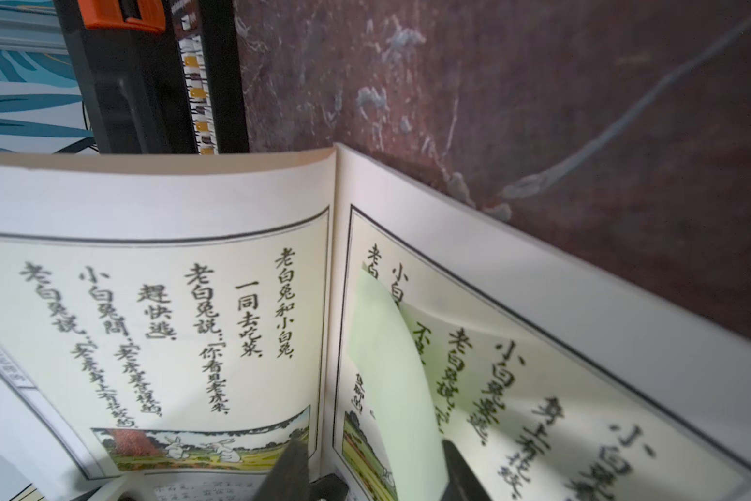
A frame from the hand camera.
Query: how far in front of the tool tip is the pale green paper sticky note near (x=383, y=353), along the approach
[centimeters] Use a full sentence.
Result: Moving straight along its axis, the tool tip reaches the level of the pale green paper sticky note near (x=383, y=353) after 4.0 cm.
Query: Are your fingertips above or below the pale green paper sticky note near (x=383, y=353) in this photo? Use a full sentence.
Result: The fingertips appear below the pale green paper sticky note near (x=383, y=353) in the photo.
